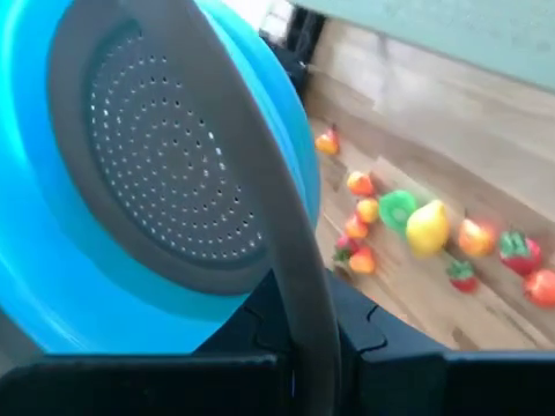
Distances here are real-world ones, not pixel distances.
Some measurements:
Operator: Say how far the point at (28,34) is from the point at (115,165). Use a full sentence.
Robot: A string stretched from the point at (28,34) to the point at (115,165) would measure 6.2 cm.
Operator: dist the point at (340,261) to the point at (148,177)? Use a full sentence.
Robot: A string stretched from the point at (340,261) to the point at (148,177) would measure 40.9 cm.
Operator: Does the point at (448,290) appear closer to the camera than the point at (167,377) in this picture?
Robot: no
